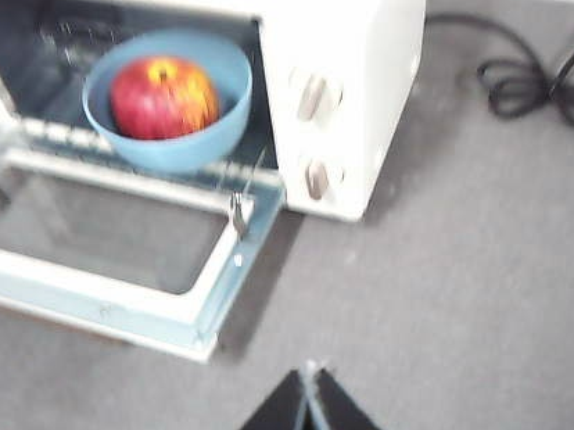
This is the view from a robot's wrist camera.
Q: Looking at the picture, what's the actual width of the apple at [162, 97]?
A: approximately 0.074 meters
